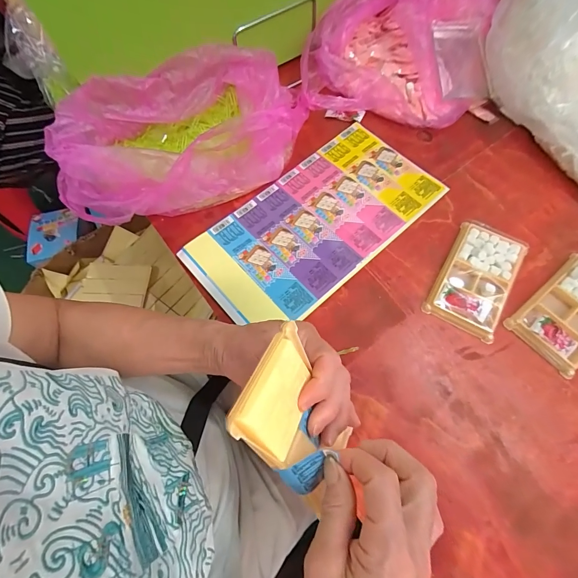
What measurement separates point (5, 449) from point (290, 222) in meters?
0.35

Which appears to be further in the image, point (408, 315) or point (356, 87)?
point (356, 87)

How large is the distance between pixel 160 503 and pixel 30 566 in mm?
102

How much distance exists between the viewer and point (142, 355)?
0.31 meters

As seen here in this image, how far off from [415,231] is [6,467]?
44.0cm

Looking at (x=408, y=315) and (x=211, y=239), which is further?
(x=211, y=239)

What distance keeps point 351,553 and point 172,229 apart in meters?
0.40

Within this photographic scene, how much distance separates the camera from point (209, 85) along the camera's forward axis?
1.605 ft

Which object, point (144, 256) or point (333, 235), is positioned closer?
point (333, 235)

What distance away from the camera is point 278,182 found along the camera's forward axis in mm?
468

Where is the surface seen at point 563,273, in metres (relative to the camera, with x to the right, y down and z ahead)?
(0.322, -0.018, 0.384)

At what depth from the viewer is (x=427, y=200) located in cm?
44.7

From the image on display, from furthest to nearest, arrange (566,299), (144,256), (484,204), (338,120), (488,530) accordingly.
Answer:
(144,256), (338,120), (484,204), (566,299), (488,530)

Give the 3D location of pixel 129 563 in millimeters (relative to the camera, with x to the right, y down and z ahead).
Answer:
(-97, 167, 198)

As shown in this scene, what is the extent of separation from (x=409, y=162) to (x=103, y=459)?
499mm

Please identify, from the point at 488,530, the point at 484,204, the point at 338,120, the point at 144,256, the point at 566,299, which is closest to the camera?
the point at 488,530

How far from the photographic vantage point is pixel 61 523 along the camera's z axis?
182mm

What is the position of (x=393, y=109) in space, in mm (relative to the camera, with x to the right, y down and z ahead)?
(158, -273, 495)

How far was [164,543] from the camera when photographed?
240mm

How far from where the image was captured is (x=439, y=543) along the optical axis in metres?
0.30

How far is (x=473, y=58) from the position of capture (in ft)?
1.78

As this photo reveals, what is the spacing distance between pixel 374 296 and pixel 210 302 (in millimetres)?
202

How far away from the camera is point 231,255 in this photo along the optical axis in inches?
16.70
